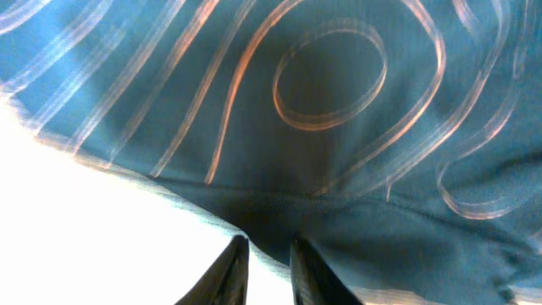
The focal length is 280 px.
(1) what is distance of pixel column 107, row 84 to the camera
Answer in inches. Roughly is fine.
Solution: I'd say 4in.
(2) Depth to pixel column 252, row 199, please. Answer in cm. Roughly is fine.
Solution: I'd say 10cm.
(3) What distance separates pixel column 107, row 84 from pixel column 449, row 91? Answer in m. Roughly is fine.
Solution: I'd say 0.11m.
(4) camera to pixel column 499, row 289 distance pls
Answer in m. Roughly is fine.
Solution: Close to 0.11m.
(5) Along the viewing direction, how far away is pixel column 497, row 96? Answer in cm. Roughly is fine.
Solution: Pixel column 497, row 96 sits about 9cm away.
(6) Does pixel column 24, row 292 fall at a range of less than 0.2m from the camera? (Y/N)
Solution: Y
